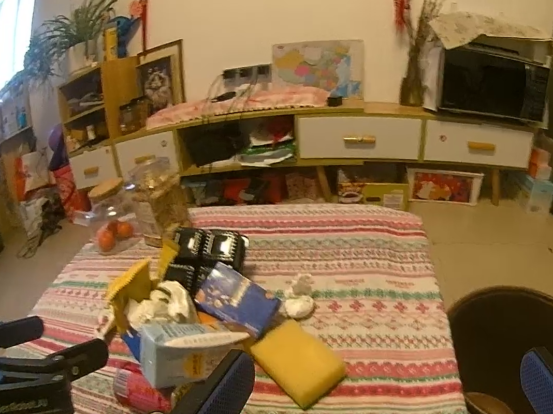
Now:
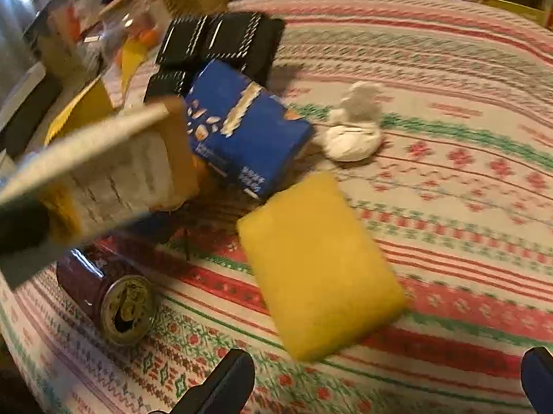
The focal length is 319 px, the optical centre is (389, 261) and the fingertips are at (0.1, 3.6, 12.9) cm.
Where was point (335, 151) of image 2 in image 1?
[292, 312]
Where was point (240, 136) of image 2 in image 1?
[242, 307]
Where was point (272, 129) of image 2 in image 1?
[259, 303]
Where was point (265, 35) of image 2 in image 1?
[239, 246]
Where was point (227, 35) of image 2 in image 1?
[219, 245]
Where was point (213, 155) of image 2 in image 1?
[226, 316]
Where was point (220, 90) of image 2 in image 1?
[226, 280]
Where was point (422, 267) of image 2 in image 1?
[349, 357]
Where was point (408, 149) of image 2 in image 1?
[328, 306]
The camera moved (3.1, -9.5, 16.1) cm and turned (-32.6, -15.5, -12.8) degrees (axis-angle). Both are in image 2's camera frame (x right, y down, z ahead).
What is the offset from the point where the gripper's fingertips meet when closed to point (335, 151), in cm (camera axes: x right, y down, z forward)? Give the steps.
Same point in image 1: (292, 312)
Lens distortion: too large to triangulate
Depth ≈ 18.9 cm
Right of the camera ≈ -3.4 cm
Down from the camera ≈ -6.9 cm
From the fingertips = (right, down, depth) − fingertips = (-3.4, -6.9, 18.9) − (0.1, 3.6, 12.9) = (-3.5, -10.5, 6.0) cm
Is that point where the fingertips would close? no
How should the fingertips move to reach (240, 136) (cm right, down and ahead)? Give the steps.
Same point in image 1: (242, 307)
Lens distortion: large, but it mostly cancels out here
With the camera's turn undone = (242, 307) rotated by (32.6, 15.5, 12.8) degrees = (343, 94)
Parallax in x = 343 − 240 = 103 px
Pixels from centre = 343 − 389 = -46 px
Depth = (focal length × move right − pixels from centre × move ahead) / parallax = (319 × 3.1 − (-46) × 16.1) / 103 = (988.9 − (-740.6)) / 103 = 1729.5 / 103 = 16.8 cm
Right of the camera ≈ -9.0 cm
Down from the camera ≈ -7.6 cm
From the fingertips = (right, down, depth) − fingertips = (-9.0, -7.6, 16.8) − (0.1, 3.6, 12.9) = (-9.1, -11.2, 3.9) cm
Is that point where the fingertips would close? no
